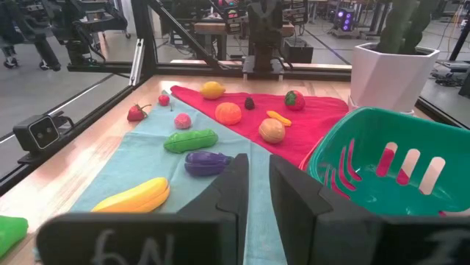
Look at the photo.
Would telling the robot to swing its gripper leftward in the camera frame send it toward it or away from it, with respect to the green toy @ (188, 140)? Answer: toward it
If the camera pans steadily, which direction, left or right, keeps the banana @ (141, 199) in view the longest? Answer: left
